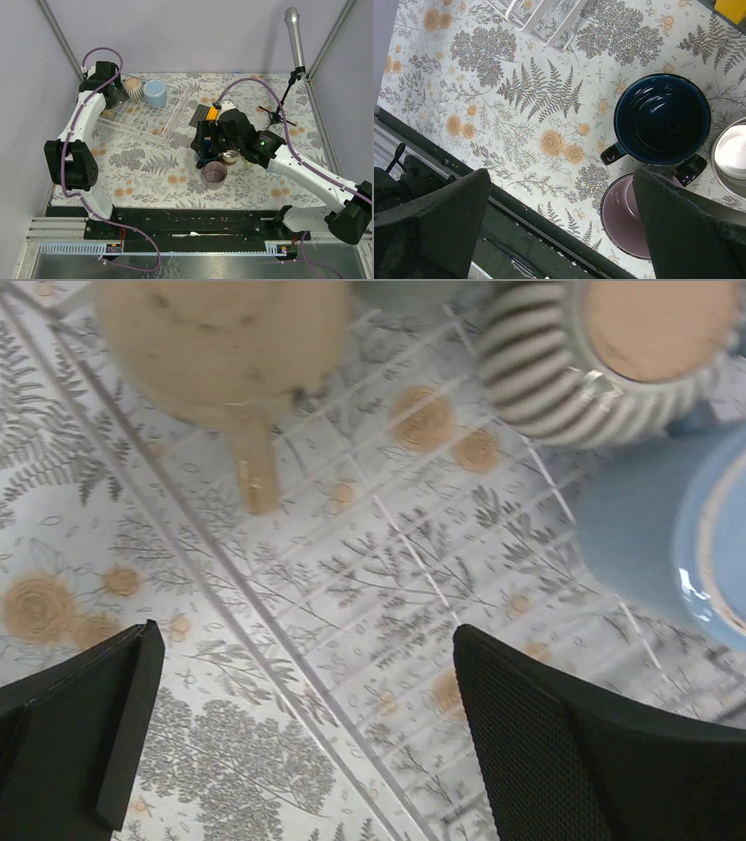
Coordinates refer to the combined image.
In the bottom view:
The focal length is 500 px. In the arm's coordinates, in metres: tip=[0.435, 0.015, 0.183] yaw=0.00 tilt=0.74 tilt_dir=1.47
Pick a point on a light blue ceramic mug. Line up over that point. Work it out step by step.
Light blue ceramic mug: at (703, 526)
Going straight down, the gripper lands at: (285, 558)
Gap right in the image ≈ 0.157 m
Gap up in the image ≈ 0.028 m
Image right, in the arm's axes = (cos(yaw), sin(yaw)) = (cos(0.00), sin(0.00)) = (1.000, 0.000)
Image up, in the arm's axes = (-sin(yaw), cos(yaw)) = (0.000, 1.000)
Move = gap right × image right + gap up × image up = 0.157 × (1.000, 0.000) + 0.028 × (0.000, 1.000) = (0.157, 0.028) m
Goal = tip + move = (0.435, 0.015) + (0.157, 0.028) = (0.592, 0.043) m
Distance to move = √(0.157² + 0.028²) = 0.159 m
Lined up already (within 0.02 m)? 0.159 ≥ 0.02, so no
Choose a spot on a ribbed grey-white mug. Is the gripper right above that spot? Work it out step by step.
Ribbed grey-white mug: at (562, 362)
Going straight down, the gripper lands at: (285, 558)
Gap right in the image ≈ 0.104 m
Gap up in the image ≈ 0.091 m
Image right, in the arm's axes = (cos(yaw), sin(yaw)) = (cos(0.00), sin(0.00)) = (1.000, 0.000)
Image up, in the arm's axes = (-sin(yaw), cos(yaw)) = (0.000, 1.000)
Move = gap right × image right + gap up × image up = 0.104 × (1.000, 0.000) + 0.091 × (0.000, 1.000) = (0.104, 0.091) m
Goal = tip + move = (0.435, 0.015) + (0.104, 0.091) = (0.539, 0.106) m
Distance to move = √(0.104² + 0.091²) = 0.138 m
Lined up (within 0.02 m)? 0.138 ≥ 0.02, so no
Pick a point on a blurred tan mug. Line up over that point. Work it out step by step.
Blurred tan mug: at (216, 329)
Going straight down, the gripper lands at: (285, 558)
Gap right in the image ≈ -0.027 m
Gap up in the image ≈ 0.094 m
Image right, in the arm's axes = (cos(yaw), sin(yaw)) = (cos(0.00), sin(0.00)) = (1.000, 0.000)
Image up, in the arm's axes = (-sin(yaw), cos(yaw)) = (0.000, 1.000)
Move = gap right × image right + gap up × image up = -0.027 × (1.000, 0.000) + 0.094 × (0.000, 1.000) = (-0.027, 0.094) m
Goal = tip + move = (0.435, 0.015) + (-0.027, 0.094) = (0.408, 0.109) m
Distance to move = √((-0.027)² + 0.094²) = 0.098 m
Lined up already (within 0.02 m)? 0.098 ≥ 0.02, so no
